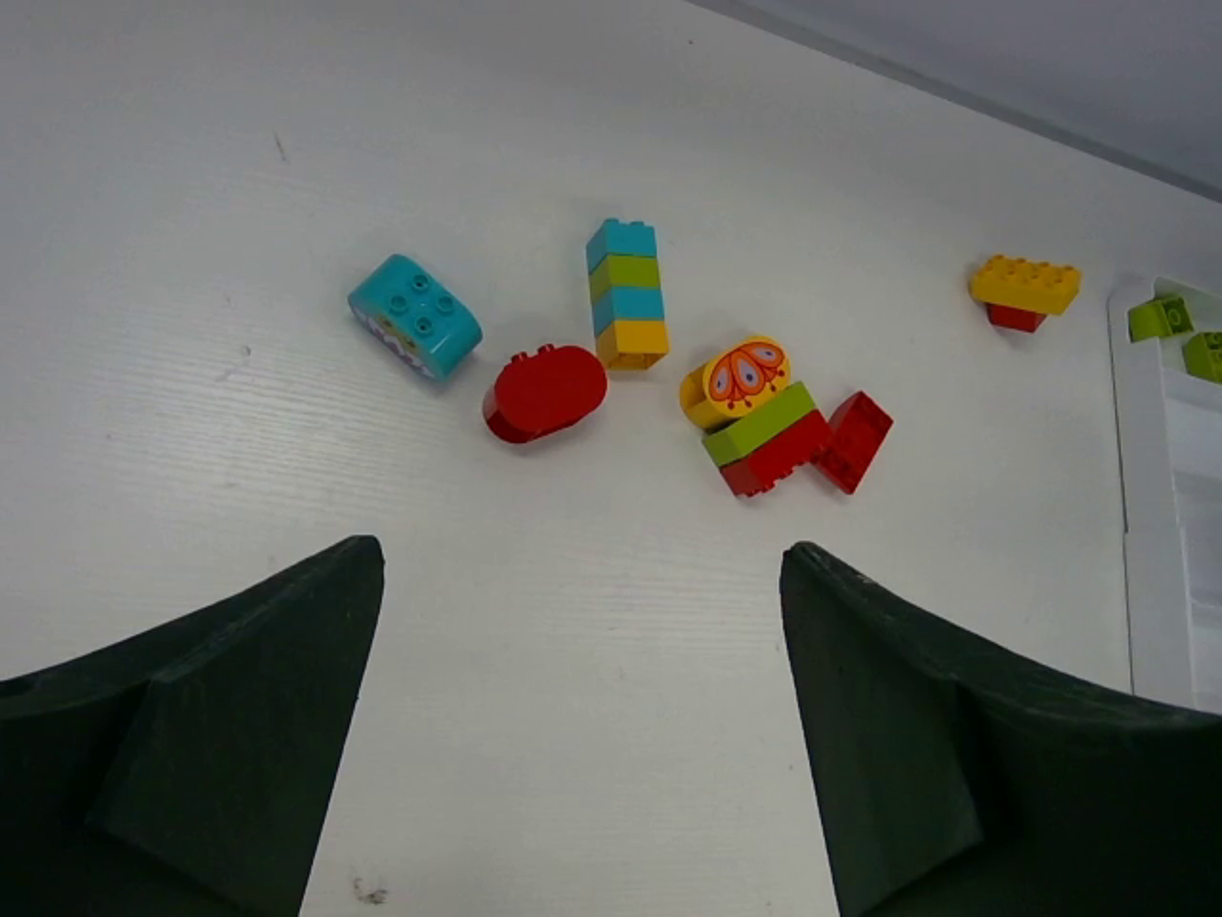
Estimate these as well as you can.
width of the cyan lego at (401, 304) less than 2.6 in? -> Yes.
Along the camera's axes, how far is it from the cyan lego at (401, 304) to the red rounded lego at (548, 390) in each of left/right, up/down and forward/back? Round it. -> Right by 3 in, down by 2 in, forward by 1 in.
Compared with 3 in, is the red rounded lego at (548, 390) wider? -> No.
